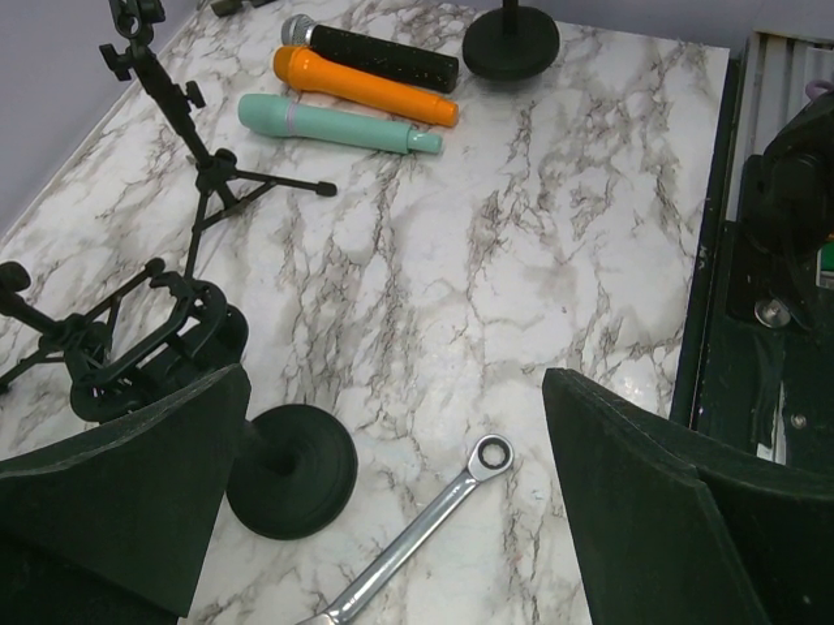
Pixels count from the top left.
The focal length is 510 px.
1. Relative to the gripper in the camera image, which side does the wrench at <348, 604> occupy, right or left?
Left.
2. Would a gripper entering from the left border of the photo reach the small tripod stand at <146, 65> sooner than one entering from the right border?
Yes.
